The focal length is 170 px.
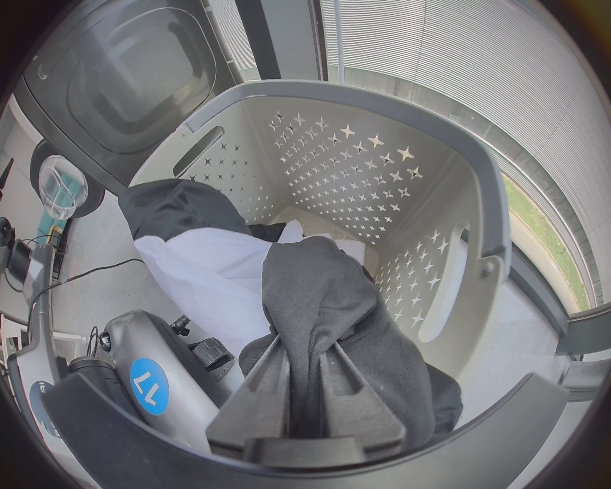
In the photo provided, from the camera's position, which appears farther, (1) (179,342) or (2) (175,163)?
(1) (179,342)

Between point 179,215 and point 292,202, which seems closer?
point 179,215

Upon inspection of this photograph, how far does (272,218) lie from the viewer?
1.579ft

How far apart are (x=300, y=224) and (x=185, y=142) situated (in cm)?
33.1

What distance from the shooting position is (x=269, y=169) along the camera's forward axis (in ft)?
1.19

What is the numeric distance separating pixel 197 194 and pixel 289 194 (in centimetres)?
25.7

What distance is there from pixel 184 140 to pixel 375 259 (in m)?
0.47

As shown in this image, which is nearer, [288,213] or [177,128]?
[177,128]

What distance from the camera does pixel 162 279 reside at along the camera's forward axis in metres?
0.13

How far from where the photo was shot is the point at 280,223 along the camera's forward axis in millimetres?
466

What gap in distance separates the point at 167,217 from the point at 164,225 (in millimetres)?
13

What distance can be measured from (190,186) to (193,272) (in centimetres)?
15.3

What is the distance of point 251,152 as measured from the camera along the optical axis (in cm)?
30.3

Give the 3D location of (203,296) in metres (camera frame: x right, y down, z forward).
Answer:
(-0.087, 0.045, 0.125)

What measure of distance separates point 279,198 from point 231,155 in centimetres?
19.5

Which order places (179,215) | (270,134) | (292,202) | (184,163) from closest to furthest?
(179,215) < (184,163) < (270,134) < (292,202)

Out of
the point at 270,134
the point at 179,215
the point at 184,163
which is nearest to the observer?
the point at 179,215

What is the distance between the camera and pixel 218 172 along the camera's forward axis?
275mm

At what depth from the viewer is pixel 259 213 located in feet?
1.43

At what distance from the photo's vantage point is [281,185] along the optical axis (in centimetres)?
40.8

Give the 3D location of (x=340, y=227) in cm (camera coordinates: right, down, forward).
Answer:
(9.0, -4.6, 42.7)

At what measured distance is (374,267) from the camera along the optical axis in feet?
1.31

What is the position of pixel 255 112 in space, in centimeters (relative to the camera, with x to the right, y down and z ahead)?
(-8.6, -22.9, 23.4)
